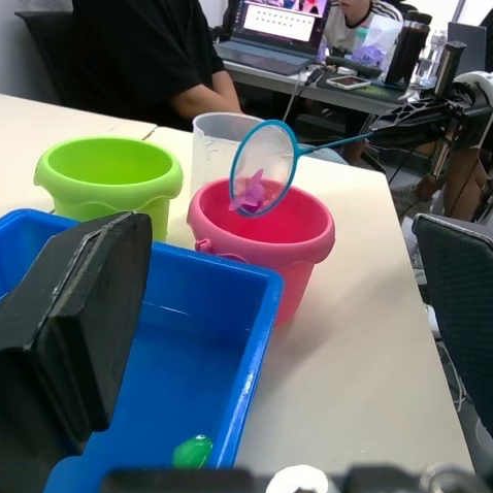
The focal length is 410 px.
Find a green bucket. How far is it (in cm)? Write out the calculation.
Location: (95, 190)
Edges: (39, 162), (174, 197)
Span in pixels = sqrt((174 - 39)**2 + (197 - 162)**2) = 139 px
Real span ~ 10.8 cm
Depth = focal length * real span / span in pixels = 410 * 10.8 / 139 = 31.9 cm
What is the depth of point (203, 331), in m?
0.295
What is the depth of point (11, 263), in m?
0.279
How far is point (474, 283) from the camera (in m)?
0.074
